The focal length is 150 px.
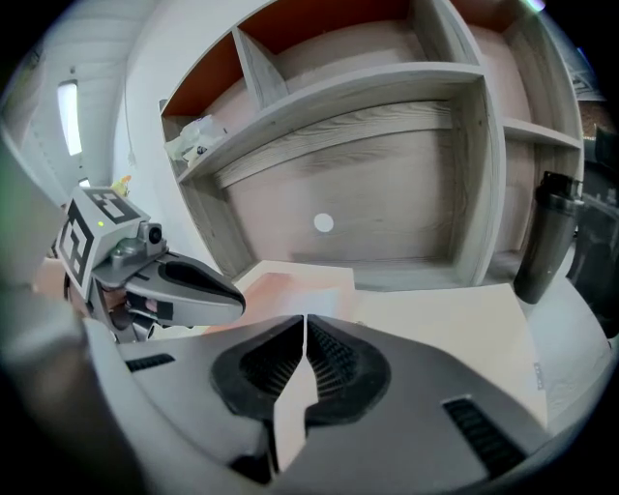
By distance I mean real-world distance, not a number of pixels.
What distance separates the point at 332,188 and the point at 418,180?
0.18 m

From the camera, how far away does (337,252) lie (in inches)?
15.24

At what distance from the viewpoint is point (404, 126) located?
18.9 cm

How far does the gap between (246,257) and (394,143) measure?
1.780 ft

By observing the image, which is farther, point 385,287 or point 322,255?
point 322,255

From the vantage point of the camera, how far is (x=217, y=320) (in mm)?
107

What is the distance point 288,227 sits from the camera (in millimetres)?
404

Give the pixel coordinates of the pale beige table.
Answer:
[455,320]

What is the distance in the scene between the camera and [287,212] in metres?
0.38

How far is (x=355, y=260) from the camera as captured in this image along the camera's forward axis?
0.38m

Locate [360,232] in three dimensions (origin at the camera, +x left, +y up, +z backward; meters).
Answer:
(-0.125, 0.028, -0.336)

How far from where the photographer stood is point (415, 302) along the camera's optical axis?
0.20 m

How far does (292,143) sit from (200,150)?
194mm

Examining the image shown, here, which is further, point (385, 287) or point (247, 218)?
point (247, 218)

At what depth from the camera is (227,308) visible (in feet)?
0.36

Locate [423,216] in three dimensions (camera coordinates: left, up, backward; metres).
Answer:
(-0.246, 0.061, -0.262)

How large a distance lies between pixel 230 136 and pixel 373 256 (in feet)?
1.30

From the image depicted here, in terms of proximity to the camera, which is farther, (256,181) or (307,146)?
(256,181)

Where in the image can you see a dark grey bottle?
(542,233)
